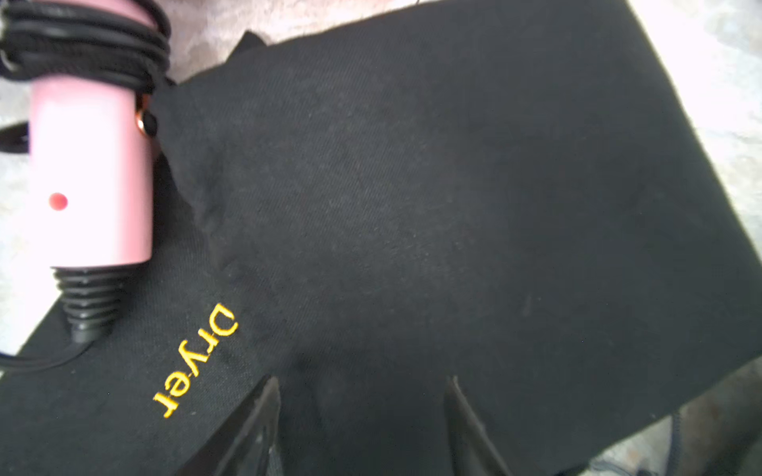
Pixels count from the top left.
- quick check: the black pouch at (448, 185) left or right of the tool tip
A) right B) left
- A) right
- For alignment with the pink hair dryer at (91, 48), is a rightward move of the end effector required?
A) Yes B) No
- B) No
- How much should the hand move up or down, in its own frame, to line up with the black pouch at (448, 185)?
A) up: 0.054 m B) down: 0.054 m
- A) up: 0.054 m
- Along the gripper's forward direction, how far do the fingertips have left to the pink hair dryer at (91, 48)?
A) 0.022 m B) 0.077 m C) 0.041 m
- C) 0.041 m
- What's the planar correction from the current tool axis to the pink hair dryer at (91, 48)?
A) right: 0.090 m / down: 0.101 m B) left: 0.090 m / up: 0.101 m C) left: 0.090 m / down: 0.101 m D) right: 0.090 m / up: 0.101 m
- B) left: 0.090 m / up: 0.101 m
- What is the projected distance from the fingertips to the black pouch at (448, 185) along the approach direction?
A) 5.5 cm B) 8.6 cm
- A) 5.5 cm
